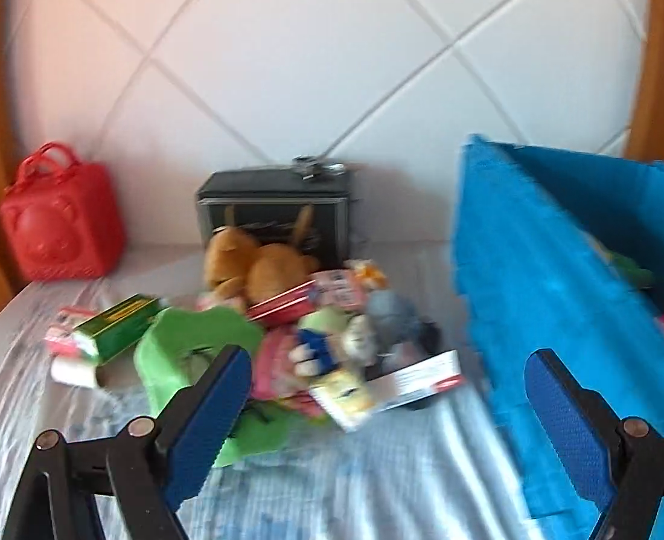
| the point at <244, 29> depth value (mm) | 560 |
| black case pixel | <274, 208> |
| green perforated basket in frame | No |
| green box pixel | <114, 325> |
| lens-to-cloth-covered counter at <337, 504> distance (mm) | 361 |
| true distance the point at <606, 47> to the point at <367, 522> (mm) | 948 |
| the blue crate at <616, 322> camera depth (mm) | 179 |
